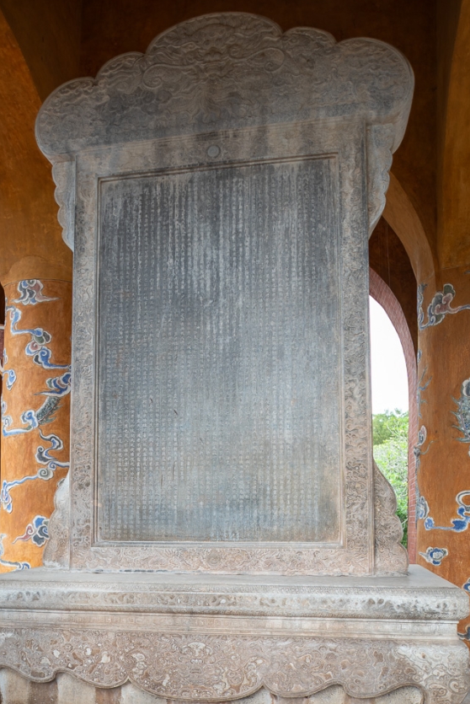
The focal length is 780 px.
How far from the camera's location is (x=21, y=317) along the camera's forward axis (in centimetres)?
584

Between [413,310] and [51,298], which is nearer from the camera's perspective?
[51,298]

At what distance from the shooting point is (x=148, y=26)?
607 cm

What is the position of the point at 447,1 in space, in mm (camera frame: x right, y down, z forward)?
(1413, -2328, 5133)

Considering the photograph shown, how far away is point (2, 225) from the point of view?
234 inches

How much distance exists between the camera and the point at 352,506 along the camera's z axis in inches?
144

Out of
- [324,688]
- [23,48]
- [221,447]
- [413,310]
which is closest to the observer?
[324,688]

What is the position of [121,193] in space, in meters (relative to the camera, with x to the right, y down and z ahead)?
(-0.62, -0.86, 4.20)

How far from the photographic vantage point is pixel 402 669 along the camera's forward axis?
3.18m

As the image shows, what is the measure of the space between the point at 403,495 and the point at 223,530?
19.0 meters

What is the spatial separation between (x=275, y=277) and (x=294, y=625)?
164 centimetres

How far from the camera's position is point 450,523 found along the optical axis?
17.5ft

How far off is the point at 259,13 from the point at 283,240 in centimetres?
277

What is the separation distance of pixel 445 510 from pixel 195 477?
225cm

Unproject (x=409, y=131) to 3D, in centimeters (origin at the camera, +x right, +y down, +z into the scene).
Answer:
(127, -160, 565)

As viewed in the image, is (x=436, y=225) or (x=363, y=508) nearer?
(x=363, y=508)

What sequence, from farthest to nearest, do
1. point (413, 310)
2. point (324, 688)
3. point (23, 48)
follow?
point (413, 310) → point (23, 48) → point (324, 688)

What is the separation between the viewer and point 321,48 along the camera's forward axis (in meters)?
3.98

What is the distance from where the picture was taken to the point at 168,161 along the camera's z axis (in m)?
4.13

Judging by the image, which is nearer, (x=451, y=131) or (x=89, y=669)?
(x=89, y=669)

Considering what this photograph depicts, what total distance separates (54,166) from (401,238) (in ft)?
10.4

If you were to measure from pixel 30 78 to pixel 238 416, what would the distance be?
3.03 meters

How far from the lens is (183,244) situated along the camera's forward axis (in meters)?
4.08
